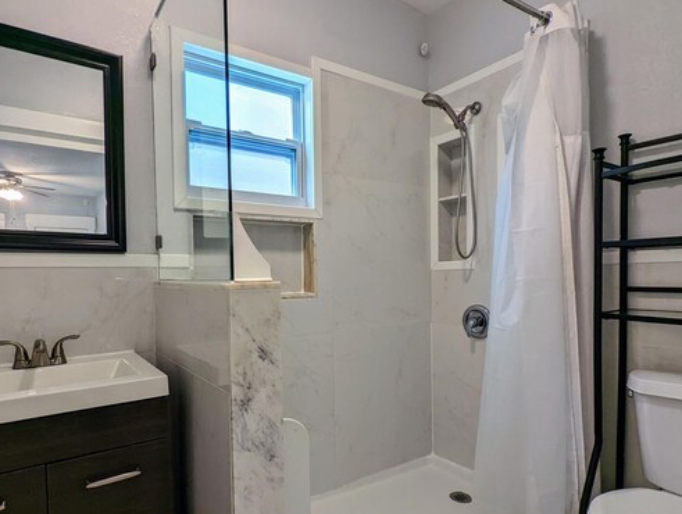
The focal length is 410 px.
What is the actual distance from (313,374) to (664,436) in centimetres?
136

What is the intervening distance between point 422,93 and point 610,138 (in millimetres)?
1070

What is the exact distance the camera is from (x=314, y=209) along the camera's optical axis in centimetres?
204

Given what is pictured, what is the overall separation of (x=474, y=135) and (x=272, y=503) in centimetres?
205

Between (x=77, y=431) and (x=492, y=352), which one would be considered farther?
(x=492, y=352)

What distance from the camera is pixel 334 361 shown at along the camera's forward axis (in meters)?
2.07

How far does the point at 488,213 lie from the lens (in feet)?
7.41

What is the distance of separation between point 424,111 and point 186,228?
1.69 meters

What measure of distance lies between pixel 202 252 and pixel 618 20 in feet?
6.32

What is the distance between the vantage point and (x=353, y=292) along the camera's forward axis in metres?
2.17

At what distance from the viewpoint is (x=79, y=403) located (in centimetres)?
99

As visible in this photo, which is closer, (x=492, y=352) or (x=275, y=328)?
(x=275, y=328)

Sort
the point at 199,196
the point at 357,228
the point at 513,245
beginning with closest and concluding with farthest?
1. the point at 199,196
2. the point at 513,245
3. the point at 357,228

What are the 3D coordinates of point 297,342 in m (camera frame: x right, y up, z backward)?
(-0.21, -0.42, -1.96)

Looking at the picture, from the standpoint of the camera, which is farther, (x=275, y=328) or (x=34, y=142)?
(x=34, y=142)

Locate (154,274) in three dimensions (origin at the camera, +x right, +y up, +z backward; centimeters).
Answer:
(-76, -7, -161)

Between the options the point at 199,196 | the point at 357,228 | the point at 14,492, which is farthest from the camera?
the point at 357,228

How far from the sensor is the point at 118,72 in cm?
156

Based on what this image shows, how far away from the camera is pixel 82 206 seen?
147cm

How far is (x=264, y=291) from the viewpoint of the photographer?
1005 millimetres

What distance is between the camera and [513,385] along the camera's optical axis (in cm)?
163

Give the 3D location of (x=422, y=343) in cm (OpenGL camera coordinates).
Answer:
(48, -52, -243)

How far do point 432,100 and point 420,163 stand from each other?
1.36ft
